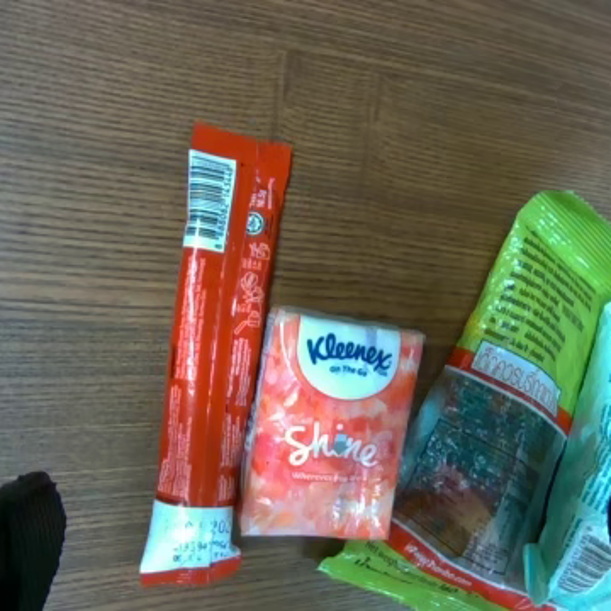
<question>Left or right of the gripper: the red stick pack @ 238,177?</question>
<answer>Left</answer>
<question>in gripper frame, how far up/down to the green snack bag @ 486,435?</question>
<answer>62 mm down</answer>
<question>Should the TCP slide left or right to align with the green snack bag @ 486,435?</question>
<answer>Right</answer>
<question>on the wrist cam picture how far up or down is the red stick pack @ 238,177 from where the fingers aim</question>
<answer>29 mm up</answer>
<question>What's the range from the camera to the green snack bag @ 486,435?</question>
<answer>207 mm</answer>
